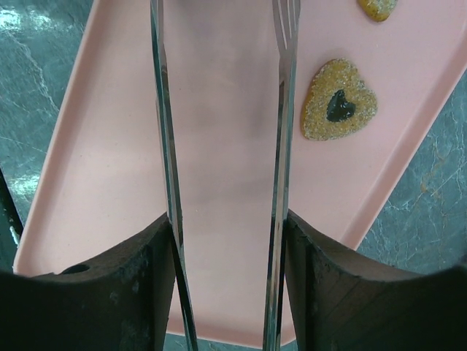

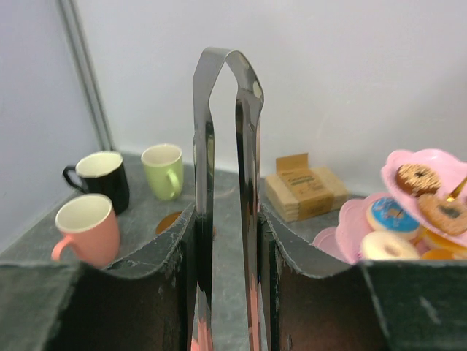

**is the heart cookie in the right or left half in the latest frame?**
right

